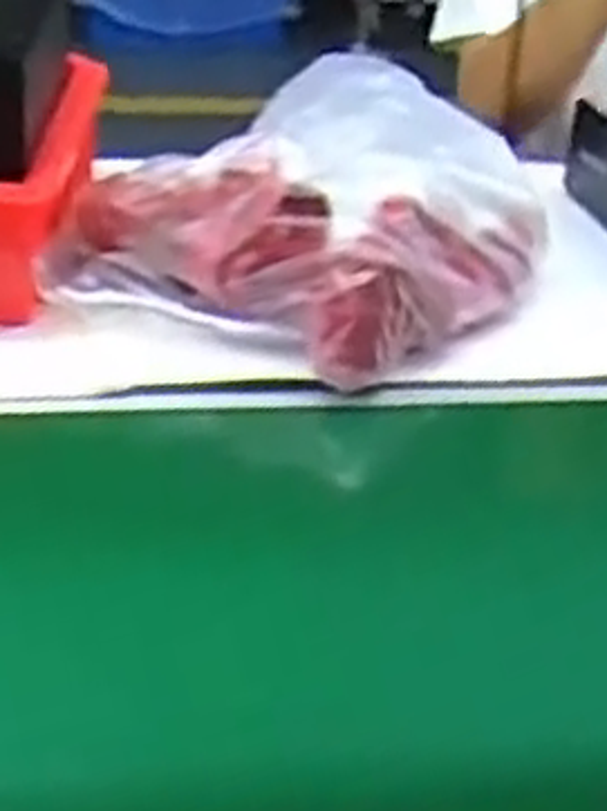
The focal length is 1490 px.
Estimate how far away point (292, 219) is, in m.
0.875
